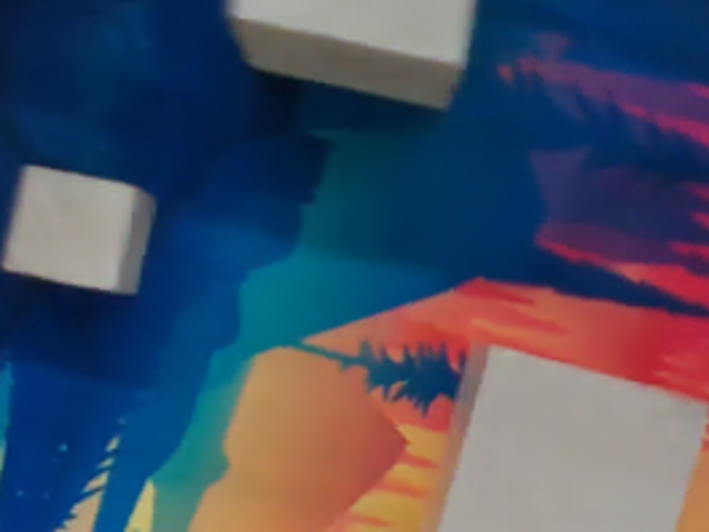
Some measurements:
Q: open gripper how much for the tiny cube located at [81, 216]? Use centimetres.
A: 3.6 centimetres
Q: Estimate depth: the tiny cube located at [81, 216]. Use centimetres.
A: 32.7 centimetres
